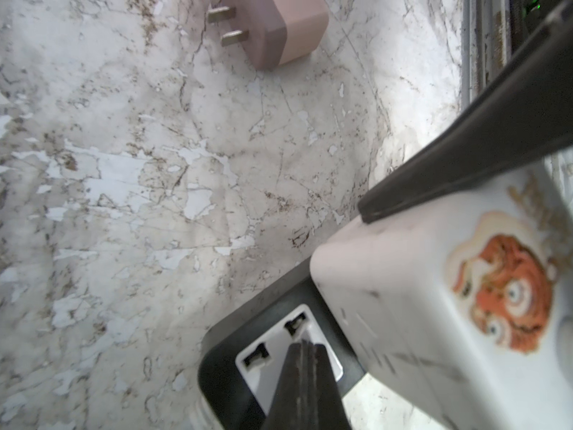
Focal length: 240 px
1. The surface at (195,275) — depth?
Somewhere near 10.7 cm.
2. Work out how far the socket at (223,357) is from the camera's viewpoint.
Roughly 8.4 cm.
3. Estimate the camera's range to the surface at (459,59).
Depth: 17.9 cm.
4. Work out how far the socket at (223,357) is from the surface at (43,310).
Close to 6.6 cm.
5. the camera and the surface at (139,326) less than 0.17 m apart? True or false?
True
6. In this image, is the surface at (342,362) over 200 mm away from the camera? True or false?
False
